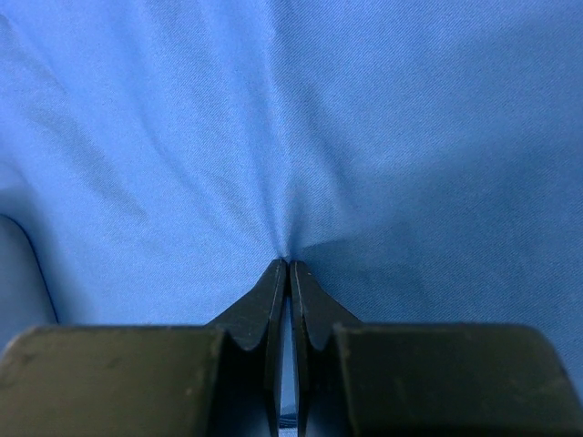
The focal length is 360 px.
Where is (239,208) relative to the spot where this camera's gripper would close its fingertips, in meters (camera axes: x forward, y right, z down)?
(0.004, -0.019, -0.023)

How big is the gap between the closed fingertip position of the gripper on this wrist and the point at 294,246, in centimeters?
0.8

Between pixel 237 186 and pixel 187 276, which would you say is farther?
pixel 187 276

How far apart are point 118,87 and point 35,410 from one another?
17.1cm

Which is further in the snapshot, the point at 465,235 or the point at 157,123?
the point at 157,123

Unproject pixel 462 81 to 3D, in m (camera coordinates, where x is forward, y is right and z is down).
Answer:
(0.126, 0.061, -0.048)

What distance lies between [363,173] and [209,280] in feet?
0.284

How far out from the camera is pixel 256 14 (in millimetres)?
134

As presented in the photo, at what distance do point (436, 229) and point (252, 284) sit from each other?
0.080m

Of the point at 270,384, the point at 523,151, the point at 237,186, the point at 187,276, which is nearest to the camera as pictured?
the point at 270,384

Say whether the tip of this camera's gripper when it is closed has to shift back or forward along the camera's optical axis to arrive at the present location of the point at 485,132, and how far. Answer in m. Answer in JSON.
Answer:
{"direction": "back", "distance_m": 0.021}

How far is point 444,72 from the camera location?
0.416ft

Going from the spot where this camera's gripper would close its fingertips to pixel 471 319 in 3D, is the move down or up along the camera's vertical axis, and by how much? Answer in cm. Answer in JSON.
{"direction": "down", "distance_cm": 2.1}

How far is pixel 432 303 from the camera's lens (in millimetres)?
143

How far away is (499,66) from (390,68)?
1.44 inches

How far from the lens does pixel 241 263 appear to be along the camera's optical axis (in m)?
0.160

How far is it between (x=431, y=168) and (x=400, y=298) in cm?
5.3

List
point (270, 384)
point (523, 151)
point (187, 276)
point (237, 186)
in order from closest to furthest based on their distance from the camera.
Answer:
point (270, 384) → point (523, 151) → point (237, 186) → point (187, 276)

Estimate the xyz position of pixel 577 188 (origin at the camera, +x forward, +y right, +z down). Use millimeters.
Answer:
(123, 100, -10)

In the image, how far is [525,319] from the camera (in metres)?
0.134

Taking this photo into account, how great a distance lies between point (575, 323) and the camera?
0.128 meters

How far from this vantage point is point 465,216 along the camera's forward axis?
0.136 meters

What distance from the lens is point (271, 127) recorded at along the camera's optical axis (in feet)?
0.464

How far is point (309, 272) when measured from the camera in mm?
124

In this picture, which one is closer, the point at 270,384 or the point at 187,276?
the point at 270,384

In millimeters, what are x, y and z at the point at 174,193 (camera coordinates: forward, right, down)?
(167, -54, -11)
